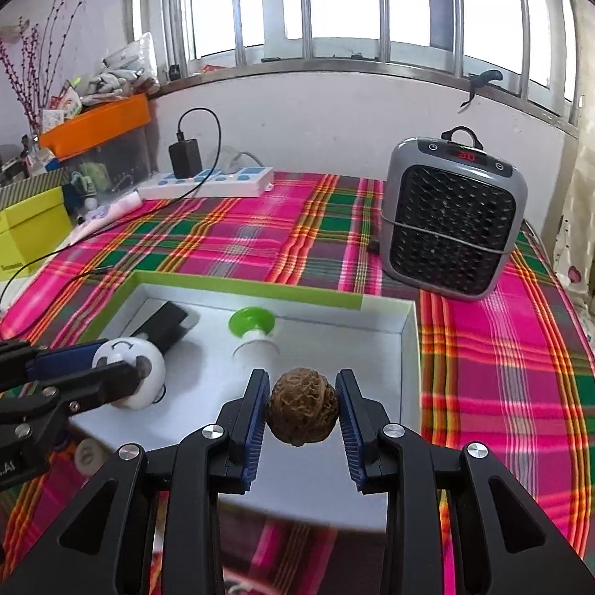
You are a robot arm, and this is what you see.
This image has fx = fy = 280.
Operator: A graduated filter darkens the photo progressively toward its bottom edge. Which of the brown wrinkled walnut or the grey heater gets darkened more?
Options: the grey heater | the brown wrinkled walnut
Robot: the brown wrinkled walnut
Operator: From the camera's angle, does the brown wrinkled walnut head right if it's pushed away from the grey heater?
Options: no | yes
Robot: no
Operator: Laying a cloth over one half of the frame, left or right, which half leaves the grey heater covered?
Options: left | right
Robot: right
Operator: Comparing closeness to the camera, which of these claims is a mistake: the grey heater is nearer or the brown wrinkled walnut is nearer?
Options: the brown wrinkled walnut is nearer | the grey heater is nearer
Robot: the grey heater is nearer
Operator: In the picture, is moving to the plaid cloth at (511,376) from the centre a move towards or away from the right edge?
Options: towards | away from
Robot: towards
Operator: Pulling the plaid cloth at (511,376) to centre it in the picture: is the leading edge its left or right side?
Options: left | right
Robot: left
